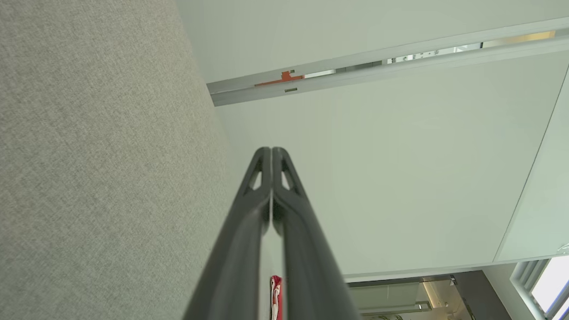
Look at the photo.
**Has the spot at [416, 37] got more than 44 cm of space between it and the camera?**
yes

**does the spot at [476, 66] sit further than 200 cm away from the lens**
no

**Identify the one closer to the camera: the spot at [114, 114] or the spot at [533, 250].**
the spot at [114, 114]

**How far is the spot at [224, 84] from where the picture was taken?**
approx. 72.8 cm

**Of the spot at [165, 271] and the spot at [401, 106], which one is farther from the camera?**
the spot at [401, 106]

**how far the spot at [533, 250] from the spot at [416, 37]**
approx. 110.3 cm

**how far the spot at [224, 84] from the spot at [476, 66]**
approx. 66.2 cm

